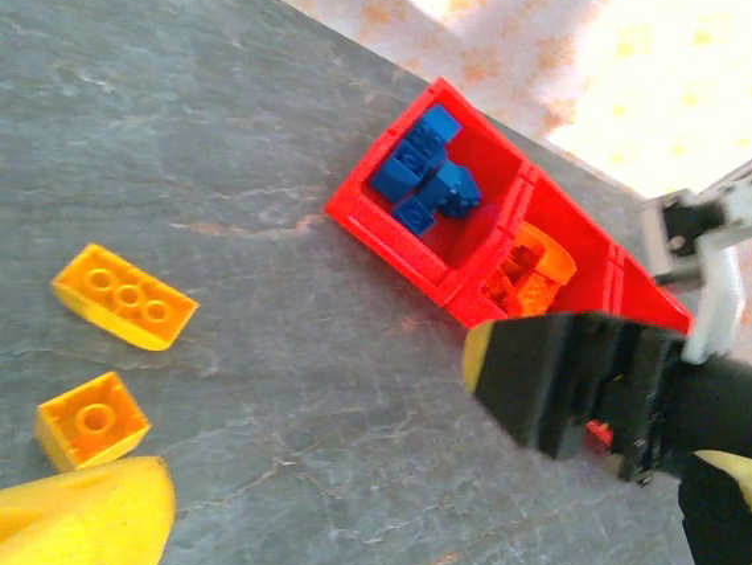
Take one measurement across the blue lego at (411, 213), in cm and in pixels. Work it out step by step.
True size ≈ 3.3 cm
Opposite edges: (400, 202), (427, 229)
Size in pixels = √((427 - 400)² + (229 - 202)²) = 38 px
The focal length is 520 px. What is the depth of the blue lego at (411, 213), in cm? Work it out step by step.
Depth = focal length × true size / size in pixels = 520 × 3.3 / 38 = 45.2 cm
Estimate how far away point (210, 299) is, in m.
0.329
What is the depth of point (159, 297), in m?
0.292
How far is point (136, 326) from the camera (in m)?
0.273
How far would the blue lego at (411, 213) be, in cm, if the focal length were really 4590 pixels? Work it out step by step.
Depth = focal length × true size / size in pixels = 4590 × 3.3 / 38 = 398.6 cm
